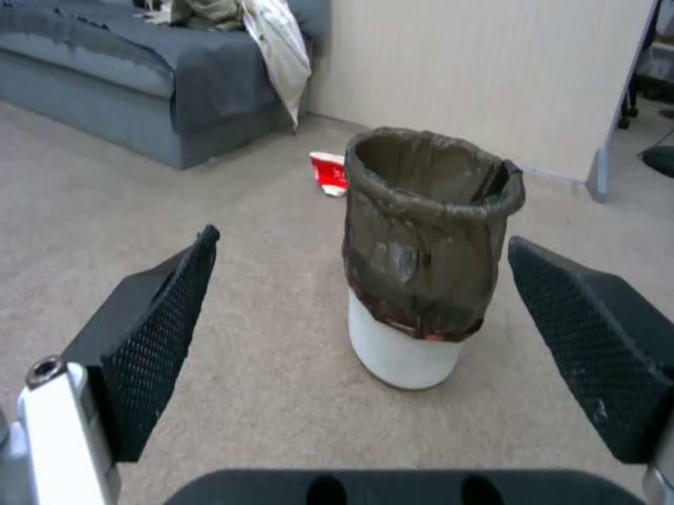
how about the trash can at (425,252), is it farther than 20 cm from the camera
yes

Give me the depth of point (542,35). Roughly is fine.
119 cm

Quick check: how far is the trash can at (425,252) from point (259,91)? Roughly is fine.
97 cm

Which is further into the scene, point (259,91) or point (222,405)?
point (259,91)

